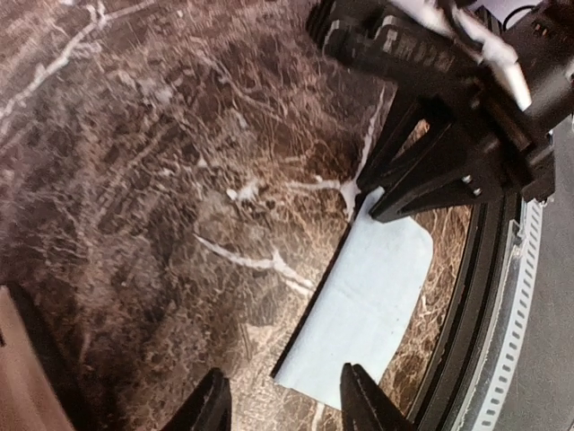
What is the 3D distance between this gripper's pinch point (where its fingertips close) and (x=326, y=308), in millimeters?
79

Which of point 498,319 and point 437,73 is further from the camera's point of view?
point 498,319

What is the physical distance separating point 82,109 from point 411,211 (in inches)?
8.25

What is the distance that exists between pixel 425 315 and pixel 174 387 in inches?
6.64

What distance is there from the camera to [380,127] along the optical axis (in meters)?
0.21

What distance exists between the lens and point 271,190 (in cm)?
17.8

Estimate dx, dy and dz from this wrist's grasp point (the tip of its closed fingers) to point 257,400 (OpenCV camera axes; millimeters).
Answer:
(-14, 48, 58)

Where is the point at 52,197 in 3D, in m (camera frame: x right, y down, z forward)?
(-0.126, -0.010, 0.139)

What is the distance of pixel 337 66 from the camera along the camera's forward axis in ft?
0.71

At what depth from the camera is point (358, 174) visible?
199 mm

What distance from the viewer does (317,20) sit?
87mm

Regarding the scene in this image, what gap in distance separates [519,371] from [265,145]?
1.032ft

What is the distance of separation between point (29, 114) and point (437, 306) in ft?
1.01

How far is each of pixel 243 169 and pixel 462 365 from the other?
0.728ft

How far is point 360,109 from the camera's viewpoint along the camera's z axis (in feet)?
0.70

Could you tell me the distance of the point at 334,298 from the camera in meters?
0.17

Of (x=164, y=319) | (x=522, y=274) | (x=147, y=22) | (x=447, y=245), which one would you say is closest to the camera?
(x=164, y=319)

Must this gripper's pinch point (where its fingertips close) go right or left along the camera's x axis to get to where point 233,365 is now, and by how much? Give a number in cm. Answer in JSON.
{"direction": "left", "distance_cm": 2.7}

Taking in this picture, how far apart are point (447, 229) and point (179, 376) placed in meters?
0.21

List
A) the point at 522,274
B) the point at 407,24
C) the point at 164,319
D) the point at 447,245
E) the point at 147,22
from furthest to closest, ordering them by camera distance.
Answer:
the point at 522,274 → the point at 447,245 → the point at 147,22 → the point at 164,319 → the point at 407,24

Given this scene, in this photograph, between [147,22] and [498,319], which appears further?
[498,319]

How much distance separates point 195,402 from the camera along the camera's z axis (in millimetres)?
68

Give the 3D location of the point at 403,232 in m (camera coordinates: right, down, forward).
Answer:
(0.084, 0.010, 0.198)

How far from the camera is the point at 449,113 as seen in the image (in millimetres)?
139

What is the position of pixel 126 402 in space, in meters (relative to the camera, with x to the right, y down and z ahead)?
(-0.082, 0.099, 0.129)

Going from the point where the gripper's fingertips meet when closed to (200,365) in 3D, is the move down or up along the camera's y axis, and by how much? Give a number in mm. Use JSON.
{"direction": "down", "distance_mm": 25}

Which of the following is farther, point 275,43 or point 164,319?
point 275,43
